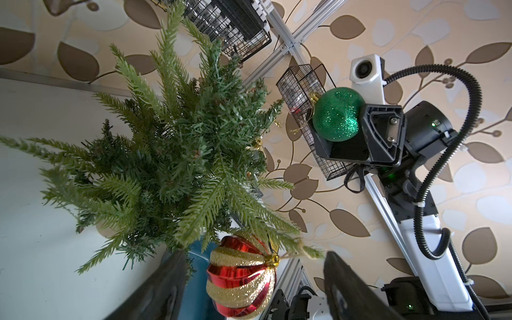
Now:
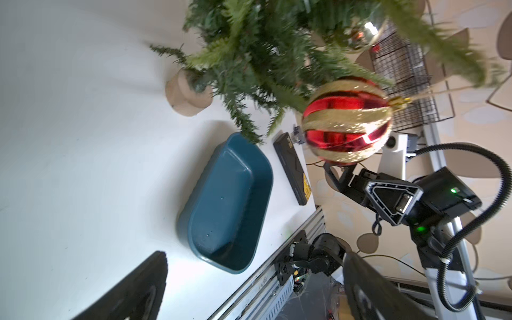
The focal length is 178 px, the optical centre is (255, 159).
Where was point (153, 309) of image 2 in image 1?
on the gripper
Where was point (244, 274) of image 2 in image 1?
out of view
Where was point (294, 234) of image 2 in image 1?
[270, 298]
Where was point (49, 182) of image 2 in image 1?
out of view
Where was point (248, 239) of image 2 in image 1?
out of view
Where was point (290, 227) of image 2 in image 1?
hidden
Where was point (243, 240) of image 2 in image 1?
out of view
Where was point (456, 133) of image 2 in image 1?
hidden
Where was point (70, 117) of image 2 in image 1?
out of view
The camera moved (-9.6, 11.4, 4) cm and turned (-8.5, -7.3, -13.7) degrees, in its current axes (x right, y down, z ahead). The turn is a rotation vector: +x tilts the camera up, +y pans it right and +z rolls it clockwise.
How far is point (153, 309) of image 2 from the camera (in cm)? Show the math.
Same point in image 1: it moves with the camera, so can't triangulate
Depth by eye ≈ 8.3 cm
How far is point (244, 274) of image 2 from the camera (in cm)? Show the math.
Same point in image 1: out of view, so can't triangulate
Depth by eye ≈ 40.7 cm
